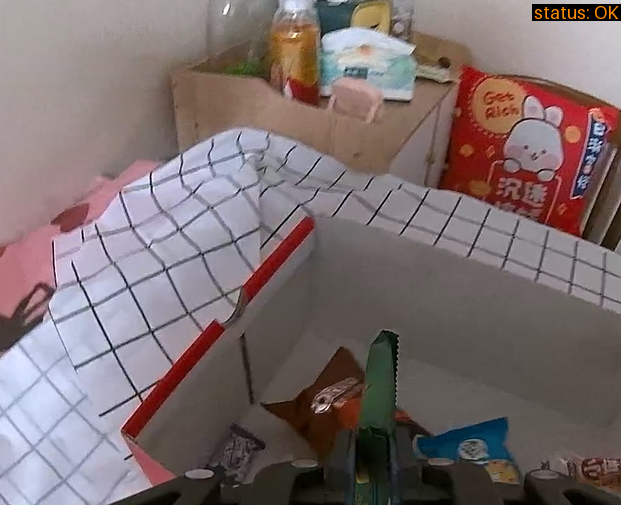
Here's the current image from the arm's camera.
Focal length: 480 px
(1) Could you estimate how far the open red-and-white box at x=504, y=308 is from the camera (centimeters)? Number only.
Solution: 31.6
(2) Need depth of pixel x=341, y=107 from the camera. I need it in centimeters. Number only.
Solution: 66.9
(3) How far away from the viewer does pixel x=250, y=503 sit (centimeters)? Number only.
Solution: 8.1
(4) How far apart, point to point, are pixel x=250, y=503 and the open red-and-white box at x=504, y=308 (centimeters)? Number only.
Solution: 27.8
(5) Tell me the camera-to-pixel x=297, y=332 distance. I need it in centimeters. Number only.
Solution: 38.1
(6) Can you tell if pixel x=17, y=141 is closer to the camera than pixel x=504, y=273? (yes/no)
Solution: No
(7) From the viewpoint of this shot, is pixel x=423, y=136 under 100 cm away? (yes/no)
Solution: Yes
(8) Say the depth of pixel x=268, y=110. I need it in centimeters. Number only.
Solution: 61.9
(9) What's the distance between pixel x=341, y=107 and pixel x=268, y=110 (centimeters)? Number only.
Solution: 11.1
